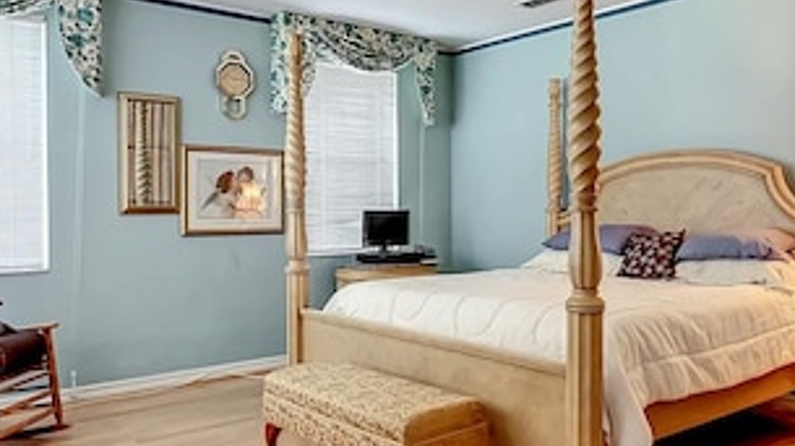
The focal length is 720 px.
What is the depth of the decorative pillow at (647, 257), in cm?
419.9
